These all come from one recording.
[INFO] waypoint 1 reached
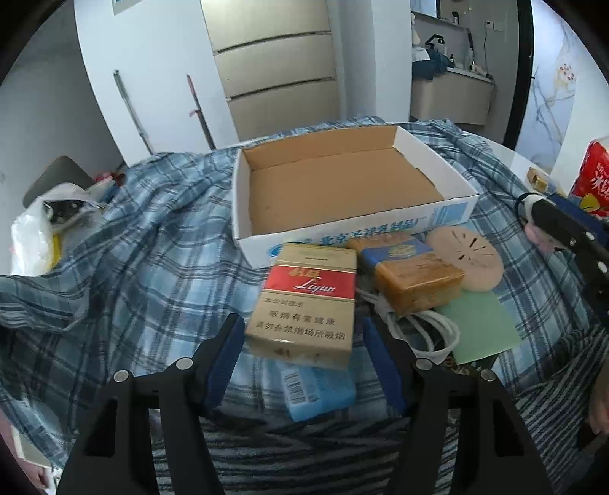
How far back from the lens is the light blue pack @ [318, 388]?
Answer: about 11.9 centimeters
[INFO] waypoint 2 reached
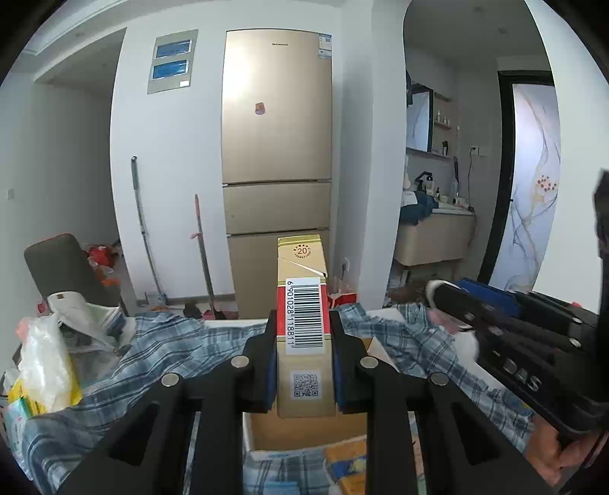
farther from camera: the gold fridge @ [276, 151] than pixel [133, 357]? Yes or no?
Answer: yes
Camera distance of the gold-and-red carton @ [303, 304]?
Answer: about 10.1 centimeters
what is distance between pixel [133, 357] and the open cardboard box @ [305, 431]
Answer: about 32.1 centimeters
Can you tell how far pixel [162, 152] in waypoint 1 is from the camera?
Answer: about 35.4 centimeters
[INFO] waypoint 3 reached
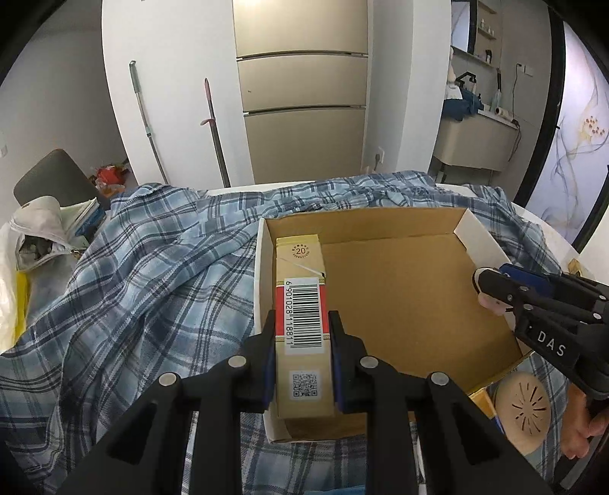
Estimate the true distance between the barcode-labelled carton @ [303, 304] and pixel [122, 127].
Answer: about 174.9 centimeters
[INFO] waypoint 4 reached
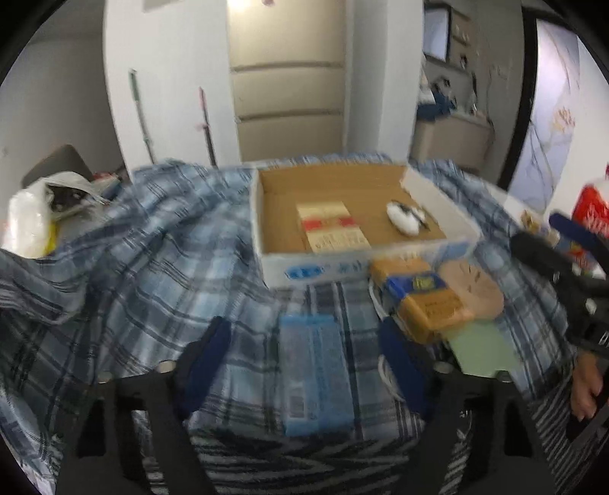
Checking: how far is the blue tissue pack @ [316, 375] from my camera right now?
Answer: about 13.1 centimeters
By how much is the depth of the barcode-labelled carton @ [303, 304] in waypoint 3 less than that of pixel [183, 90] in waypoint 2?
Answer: 100.2 centimeters
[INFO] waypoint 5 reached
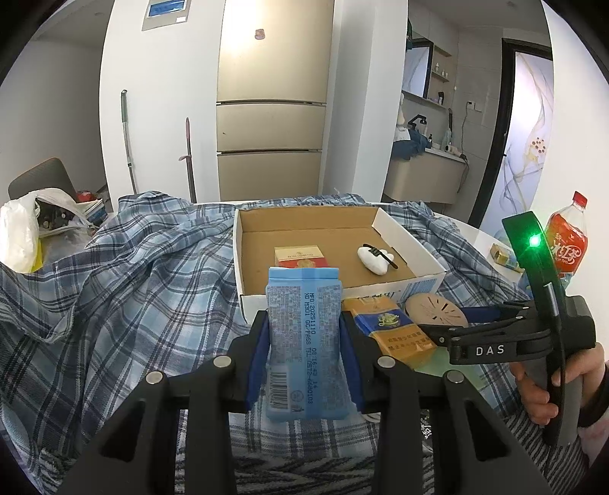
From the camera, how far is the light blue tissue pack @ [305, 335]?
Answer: about 10.6 centimeters
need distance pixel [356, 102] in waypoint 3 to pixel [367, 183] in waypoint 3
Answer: about 74.6 centimeters
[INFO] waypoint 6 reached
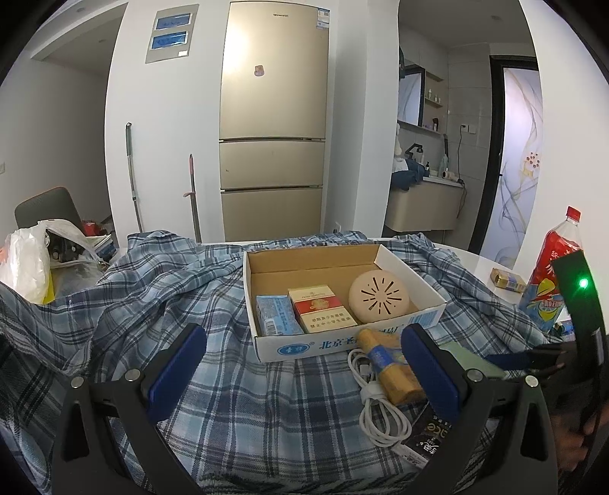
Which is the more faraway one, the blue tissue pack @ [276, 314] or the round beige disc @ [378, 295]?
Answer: the round beige disc
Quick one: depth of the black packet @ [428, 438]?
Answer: about 12.2 centimeters
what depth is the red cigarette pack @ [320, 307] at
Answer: about 26.8 centimeters
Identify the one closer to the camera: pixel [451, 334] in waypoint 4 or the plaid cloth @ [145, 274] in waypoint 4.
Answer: pixel [451, 334] in waypoint 4
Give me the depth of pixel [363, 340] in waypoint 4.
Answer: about 17.2 centimeters
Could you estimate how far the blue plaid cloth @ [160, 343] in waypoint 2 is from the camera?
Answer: about 36.7 centimeters
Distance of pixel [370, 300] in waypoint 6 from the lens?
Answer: about 28.0 centimeters
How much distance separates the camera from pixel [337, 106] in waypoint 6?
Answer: about 140.0 centimeters
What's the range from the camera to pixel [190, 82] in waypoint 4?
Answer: about 103.6 centimeters
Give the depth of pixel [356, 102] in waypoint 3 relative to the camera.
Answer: about 81.9 centimeters
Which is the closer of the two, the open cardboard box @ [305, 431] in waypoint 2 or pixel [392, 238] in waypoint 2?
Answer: the open cardboard box @ [305, 431] in waypoint 2
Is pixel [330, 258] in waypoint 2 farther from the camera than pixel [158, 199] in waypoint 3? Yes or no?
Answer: yes
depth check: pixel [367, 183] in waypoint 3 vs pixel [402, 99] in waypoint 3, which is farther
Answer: pixel [402, 99] in waypoint 3
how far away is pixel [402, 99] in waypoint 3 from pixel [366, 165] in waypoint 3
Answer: about 63.6 centimeters
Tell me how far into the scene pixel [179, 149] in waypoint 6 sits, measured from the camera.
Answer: about 128.6 centimeters
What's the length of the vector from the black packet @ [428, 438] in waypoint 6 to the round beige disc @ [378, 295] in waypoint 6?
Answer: about 18.8 centimeters
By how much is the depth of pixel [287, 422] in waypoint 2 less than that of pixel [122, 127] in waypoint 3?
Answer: 73.9 centimeters
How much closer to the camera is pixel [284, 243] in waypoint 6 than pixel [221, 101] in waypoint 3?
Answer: 63.4 centimeters
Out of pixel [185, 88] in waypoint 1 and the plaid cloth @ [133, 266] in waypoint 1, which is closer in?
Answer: the plaid cloth @ [133, 266] in waypoint 1
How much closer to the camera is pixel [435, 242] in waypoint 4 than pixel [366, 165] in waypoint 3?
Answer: 134.4 centimeters
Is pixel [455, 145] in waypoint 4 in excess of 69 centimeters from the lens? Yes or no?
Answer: yes
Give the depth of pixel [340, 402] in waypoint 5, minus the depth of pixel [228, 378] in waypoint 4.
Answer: -5.0 centimeters
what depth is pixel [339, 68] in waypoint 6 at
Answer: about 126.4 centimeters
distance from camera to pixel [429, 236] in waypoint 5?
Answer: about 36.5 centimeters
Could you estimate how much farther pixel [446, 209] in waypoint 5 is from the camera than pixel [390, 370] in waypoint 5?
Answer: about 186.0 centimeters
